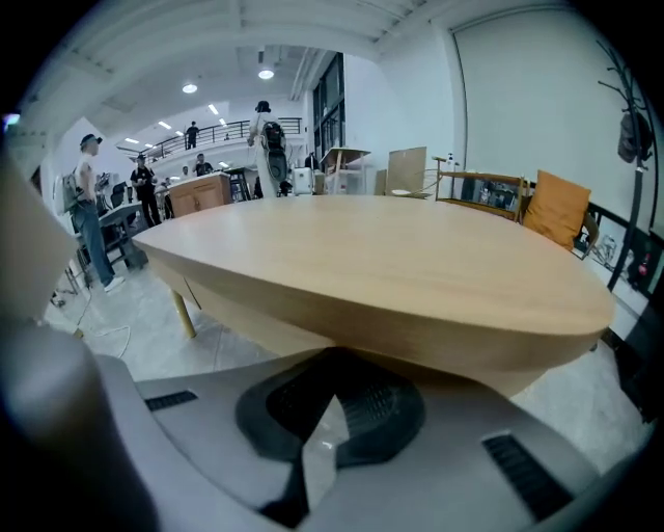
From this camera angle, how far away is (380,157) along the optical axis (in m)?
2.021

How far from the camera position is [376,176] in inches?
84.93

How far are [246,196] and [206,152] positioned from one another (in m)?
5.303

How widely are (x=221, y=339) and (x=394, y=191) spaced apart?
175.7cm

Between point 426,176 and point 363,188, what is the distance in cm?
103.1

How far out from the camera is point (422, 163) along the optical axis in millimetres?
1391

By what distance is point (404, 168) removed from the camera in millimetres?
1652

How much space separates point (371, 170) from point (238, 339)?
2.582 metres

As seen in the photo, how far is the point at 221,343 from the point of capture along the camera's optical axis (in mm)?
481

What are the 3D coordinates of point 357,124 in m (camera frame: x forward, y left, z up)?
(2.250, -0.406, 2.659)

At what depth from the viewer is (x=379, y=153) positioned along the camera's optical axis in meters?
2.014

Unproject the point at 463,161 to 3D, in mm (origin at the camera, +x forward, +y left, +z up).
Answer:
(1081, -1235, 1041)

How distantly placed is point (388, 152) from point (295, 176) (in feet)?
4.703

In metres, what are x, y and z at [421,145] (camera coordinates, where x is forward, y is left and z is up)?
(1.338, -0.956, 1.365)

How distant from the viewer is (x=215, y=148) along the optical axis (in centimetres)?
471.2

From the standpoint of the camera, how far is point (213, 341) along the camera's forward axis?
484mm

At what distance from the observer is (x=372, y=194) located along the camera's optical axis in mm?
2301
